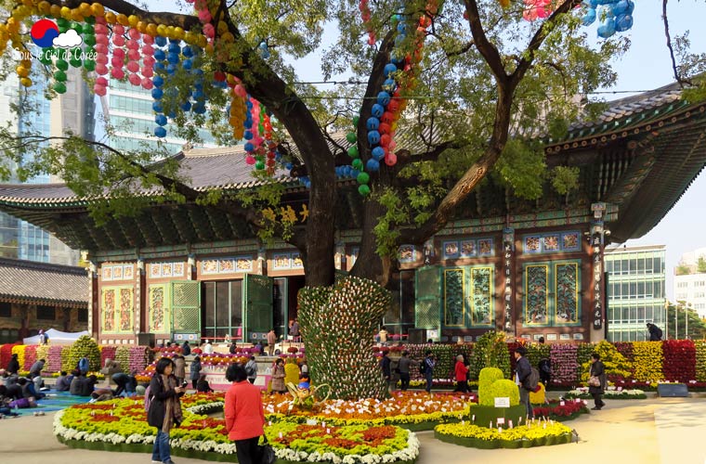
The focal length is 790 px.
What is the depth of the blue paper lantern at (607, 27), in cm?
1153.9
